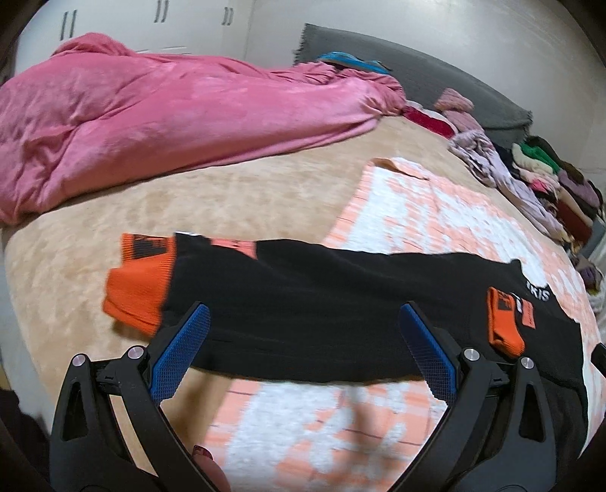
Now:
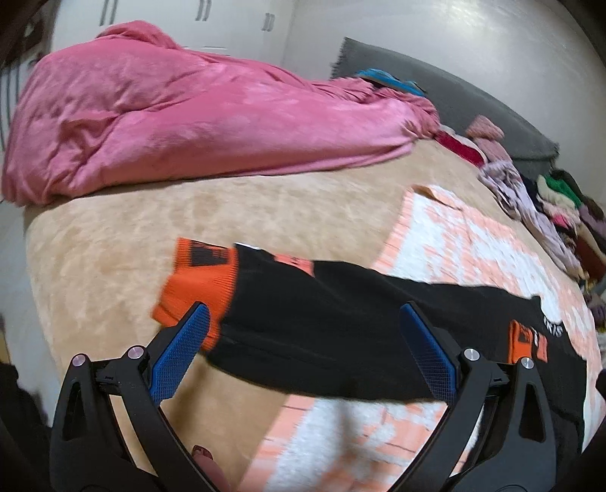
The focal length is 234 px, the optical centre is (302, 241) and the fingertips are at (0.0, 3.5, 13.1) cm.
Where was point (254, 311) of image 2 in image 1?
[192, 295]
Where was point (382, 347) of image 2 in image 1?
[333, 325]
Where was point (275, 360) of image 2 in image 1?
[215, 344]
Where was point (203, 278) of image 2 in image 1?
[144, 268]
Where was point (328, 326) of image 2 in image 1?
[270, 306]
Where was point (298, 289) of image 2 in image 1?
[238, 271]
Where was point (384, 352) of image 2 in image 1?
[335, 330]
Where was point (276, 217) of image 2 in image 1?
[225, 204]
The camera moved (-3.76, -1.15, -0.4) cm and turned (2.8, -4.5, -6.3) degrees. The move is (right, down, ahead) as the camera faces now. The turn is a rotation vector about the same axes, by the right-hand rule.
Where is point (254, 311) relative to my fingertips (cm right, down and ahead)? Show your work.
In image 1: (192, 295)
Lens distortion: too large to triangulate
Estimated depth ≈ 16.2 cm
Right of the camera ≈ -3.5 cm
Down from the camera ≈ 5.1 cm
Offset = (right, down, depth) − fingertips = (-3.5, 5.1, 16.2) − (0.0, 3.5, 13.1) = (-3.5, 1.6, 3.1) cm
Between the fingers? no
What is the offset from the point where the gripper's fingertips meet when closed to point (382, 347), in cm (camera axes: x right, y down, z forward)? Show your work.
In image 1: (333, 325)
Lens distortion: too large to triangulate
Estimated depth ≈ 17.4 cm
Right of the camera ≈ 6.7 cm
Down from the camera ≈ 9.0 cm
Offset = (right, down, depth) − fingertips = (6.7, 9.0, 17.4) − (0.0, 3.5, 13.1) = (6.7, 5.5, 4.3) cm
Between the fingers? no
